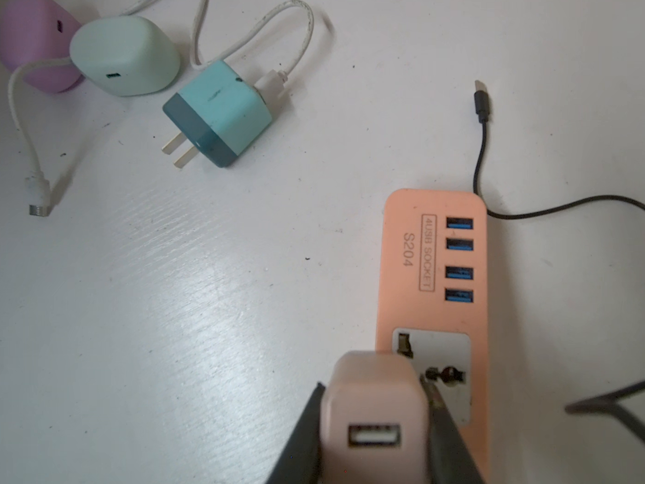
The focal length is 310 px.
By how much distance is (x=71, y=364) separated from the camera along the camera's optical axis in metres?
0.204

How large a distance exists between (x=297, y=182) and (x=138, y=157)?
110 millimetres

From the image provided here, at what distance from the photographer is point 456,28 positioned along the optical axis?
0.620 ft

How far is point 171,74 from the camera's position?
0.224 m

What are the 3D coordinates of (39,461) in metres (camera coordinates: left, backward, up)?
(0.149, -0.197, -0.109)

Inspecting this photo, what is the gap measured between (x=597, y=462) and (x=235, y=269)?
0.206 meters

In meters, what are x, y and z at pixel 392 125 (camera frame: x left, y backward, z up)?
(-0.045, -0.186, 0.068)

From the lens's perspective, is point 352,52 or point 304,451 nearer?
point 304,451

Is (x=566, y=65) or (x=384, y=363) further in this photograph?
(x=566, y=65)

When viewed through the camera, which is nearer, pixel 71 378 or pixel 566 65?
pixel 566 65

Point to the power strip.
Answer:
(427,226)

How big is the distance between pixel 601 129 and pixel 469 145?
7.8 cm

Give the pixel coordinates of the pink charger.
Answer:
[372,416]

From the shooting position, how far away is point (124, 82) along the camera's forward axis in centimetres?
21.9

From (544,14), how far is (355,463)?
255 millimetres

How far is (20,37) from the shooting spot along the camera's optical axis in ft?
0.754

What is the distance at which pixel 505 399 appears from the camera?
0.480 ft

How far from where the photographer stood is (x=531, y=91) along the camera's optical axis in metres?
0.170

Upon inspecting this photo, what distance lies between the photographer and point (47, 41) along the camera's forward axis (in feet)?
0.742
